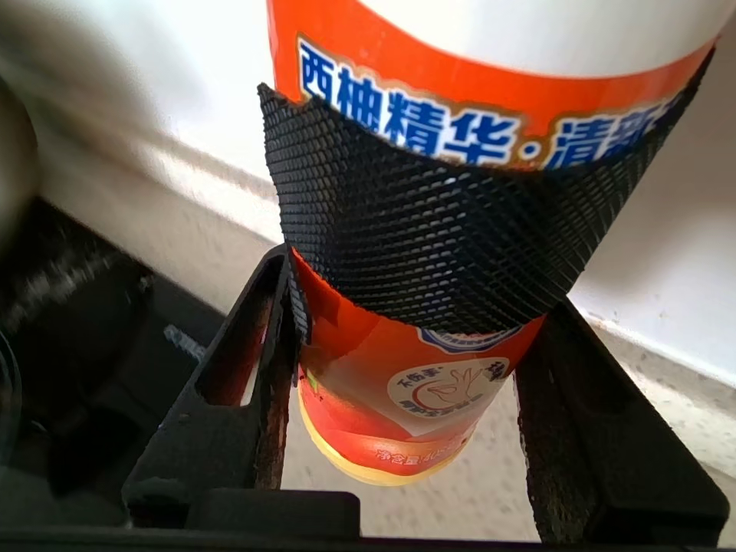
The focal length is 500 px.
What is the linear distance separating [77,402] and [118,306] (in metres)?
0.060

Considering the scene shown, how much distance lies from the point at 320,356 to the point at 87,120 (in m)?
0.351

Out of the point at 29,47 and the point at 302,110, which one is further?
the point at 29,47

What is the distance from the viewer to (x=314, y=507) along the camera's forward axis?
0.066 metres

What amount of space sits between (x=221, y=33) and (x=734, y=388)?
24.8 centimetres

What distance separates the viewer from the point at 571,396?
0.288ft

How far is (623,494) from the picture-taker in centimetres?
7.2

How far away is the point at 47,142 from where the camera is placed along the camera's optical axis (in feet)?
1.321

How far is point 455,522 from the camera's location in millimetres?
212

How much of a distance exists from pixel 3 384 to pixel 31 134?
0.179 meters

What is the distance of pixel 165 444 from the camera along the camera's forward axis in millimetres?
77

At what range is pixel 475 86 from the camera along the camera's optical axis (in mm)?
54

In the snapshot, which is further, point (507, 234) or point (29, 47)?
point (29, 47)

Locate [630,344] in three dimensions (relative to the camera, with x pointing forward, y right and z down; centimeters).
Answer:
(19.3, 10.0, 2.6)

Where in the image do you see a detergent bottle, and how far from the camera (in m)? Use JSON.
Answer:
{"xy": [397, 367], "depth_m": 0.094}

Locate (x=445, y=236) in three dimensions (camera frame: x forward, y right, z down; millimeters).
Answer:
(69, 10, -5)

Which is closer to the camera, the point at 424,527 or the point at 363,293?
the point at 363,293

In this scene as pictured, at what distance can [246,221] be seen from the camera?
0.314m
